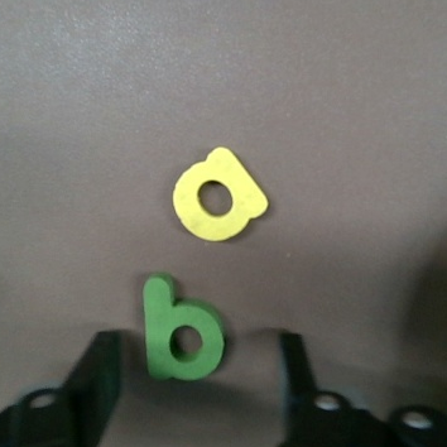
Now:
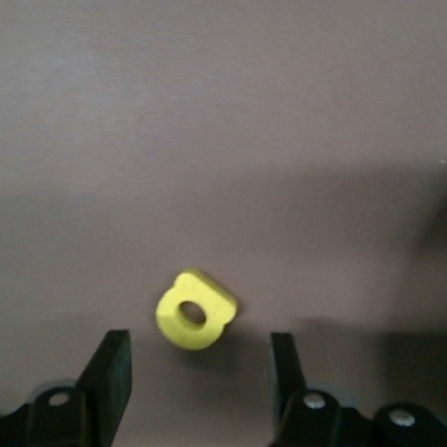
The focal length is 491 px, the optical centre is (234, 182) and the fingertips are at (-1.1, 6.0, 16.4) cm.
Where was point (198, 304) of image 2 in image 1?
[226, 187]
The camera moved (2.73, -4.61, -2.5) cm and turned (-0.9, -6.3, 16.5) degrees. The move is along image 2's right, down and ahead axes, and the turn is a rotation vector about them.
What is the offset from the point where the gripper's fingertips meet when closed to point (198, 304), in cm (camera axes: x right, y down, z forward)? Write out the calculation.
In image 1: (226, 187)
Lens distortion: small
With the camera's turn undone = (226, 187) rotated by (0.9, 6.3, -16.5) degrees = (280, 174)
Parallax in y = 174 − 304 = -130 px
Pixels from centre = 174 − 182 = -8 px
Depth = (focal length × move down − pixels from centre × move ahead) ÷ parallax = (491 × (-4.61) − (-8) × (-2.5)) ÷ (-130) = (-2263.51 − 20) ÷ (-130) = -2283.51 ÷ (-130) = 17.6 cm
Right of the camera = (x − centre x) × depth ÷ focal length = (198 − 234) × 17.6 ÷ 491 = -1.3 cm
Down from the camera = (y − centre y) × depth ÷ focal length = (304 − 182) × 17.6 ÷ 491 = 4.4 cm
Offset = (right, down, depth) − fingertips = (-1.3, 4.4, 17.6) − (-1.1, 6.0, 16.4) = (-0.2, -1.6, 1.2) cm
Is that point where the fingertips would close? maybe
